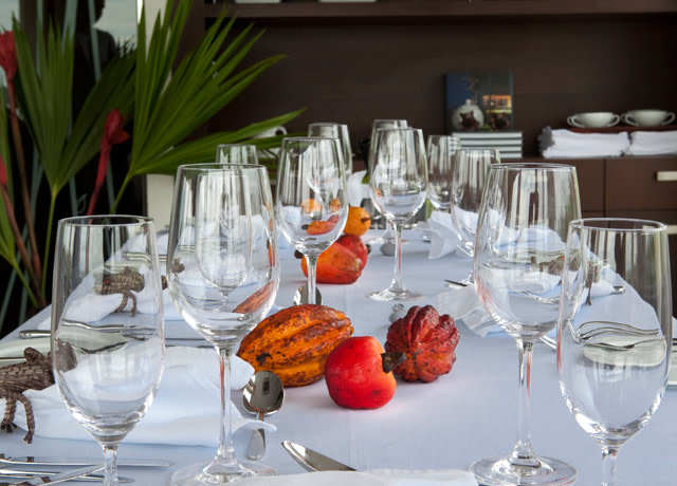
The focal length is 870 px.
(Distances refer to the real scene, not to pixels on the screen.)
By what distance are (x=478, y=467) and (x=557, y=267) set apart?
6.2 inches

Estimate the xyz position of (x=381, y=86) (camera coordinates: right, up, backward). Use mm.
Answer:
(158, 580, -3217)

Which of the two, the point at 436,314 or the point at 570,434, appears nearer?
the point at 570,434

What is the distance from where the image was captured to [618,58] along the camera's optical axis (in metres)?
3.24

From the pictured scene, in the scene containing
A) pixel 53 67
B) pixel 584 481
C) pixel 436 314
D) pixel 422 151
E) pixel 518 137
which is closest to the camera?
pixel 584 481

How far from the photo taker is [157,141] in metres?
2.52

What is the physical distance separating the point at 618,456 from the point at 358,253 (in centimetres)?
70

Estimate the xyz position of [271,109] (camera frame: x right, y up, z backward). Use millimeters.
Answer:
(-248, 494, -3217)

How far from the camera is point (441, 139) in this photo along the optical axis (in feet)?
4.86

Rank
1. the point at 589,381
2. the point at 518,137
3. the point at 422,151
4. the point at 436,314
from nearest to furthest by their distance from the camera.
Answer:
the point at 589,381 < the point at 436,314 < the point at 422,151 < the point at 518,137

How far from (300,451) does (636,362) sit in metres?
0.26

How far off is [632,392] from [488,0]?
8.42 feet

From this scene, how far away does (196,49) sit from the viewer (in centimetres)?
265

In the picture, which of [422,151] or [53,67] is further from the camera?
[53,67]

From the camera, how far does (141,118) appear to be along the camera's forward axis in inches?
98.6

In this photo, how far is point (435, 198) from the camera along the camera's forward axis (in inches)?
59.8

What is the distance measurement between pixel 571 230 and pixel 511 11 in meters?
2.52

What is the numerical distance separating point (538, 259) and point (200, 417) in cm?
30

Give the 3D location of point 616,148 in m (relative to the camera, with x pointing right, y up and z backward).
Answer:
(0.94, 0.32, -2.94)

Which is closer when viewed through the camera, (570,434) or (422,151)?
(570,434)

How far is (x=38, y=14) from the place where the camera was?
281 centimetres

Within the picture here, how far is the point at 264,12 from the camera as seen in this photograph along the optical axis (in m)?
2.88

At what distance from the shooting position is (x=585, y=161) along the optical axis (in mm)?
2885
